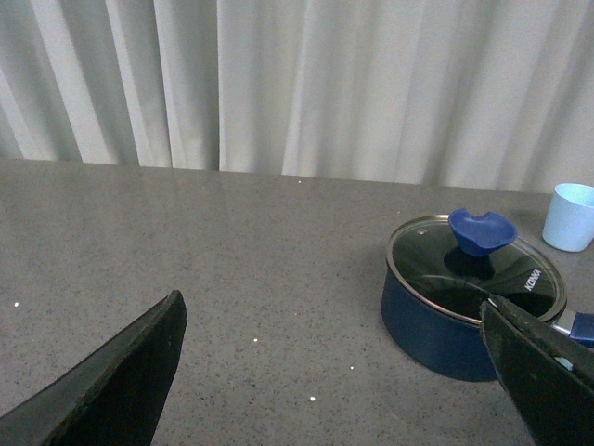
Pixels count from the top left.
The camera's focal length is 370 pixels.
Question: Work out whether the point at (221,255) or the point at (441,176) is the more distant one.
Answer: That would be the point at (441,176).

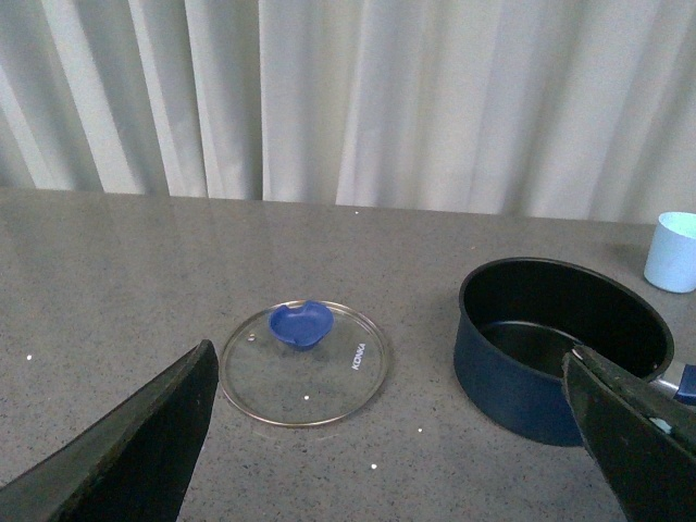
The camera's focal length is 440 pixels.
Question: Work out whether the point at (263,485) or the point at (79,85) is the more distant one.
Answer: That would be the point at (79,85).

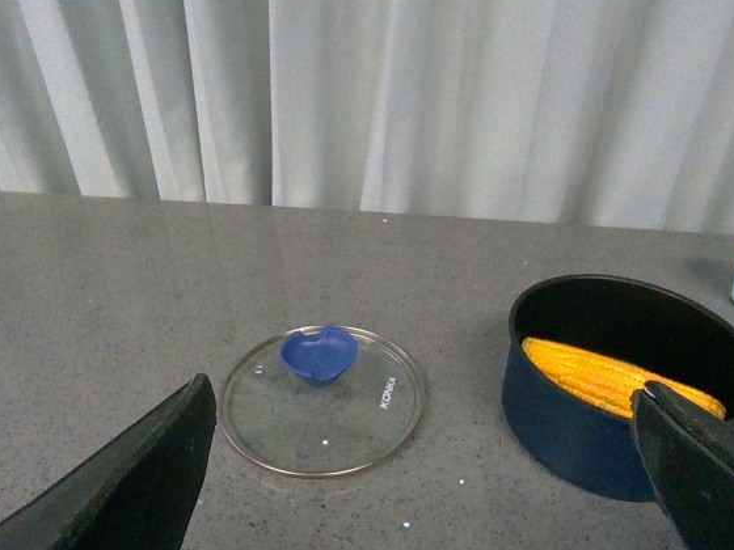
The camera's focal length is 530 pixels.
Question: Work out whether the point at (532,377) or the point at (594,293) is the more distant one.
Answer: That would be the point at (594,293).

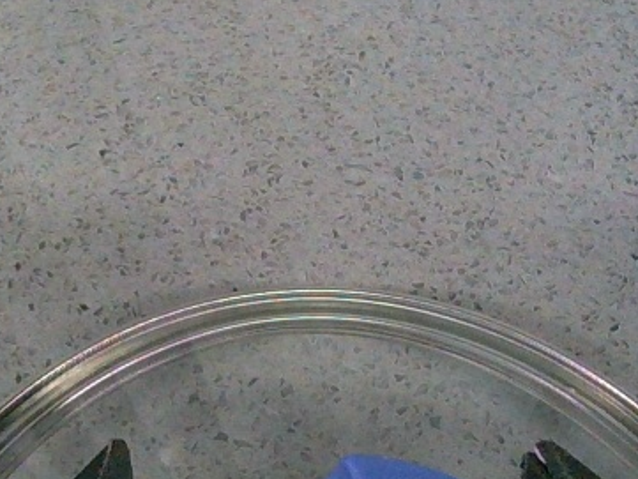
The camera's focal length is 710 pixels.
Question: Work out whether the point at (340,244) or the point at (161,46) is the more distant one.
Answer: That would be the point at (161,46).

